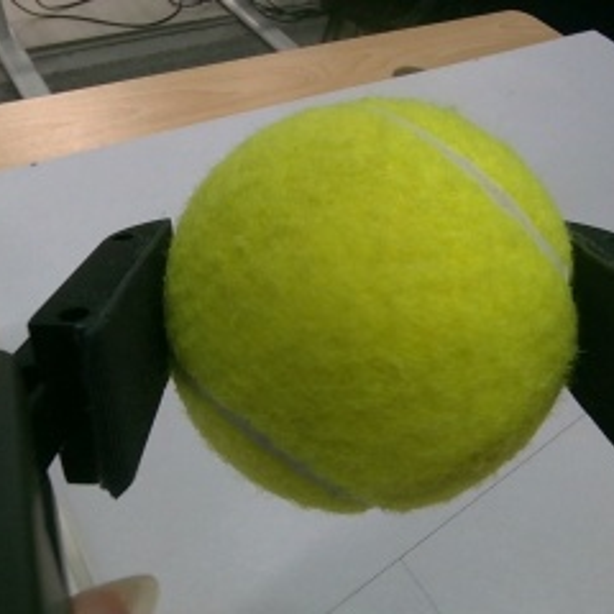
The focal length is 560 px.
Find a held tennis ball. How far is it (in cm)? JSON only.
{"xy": [372, 300], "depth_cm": 7.6}
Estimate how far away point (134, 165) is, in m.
0.357
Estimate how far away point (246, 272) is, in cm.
8.2
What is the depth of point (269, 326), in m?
0.080
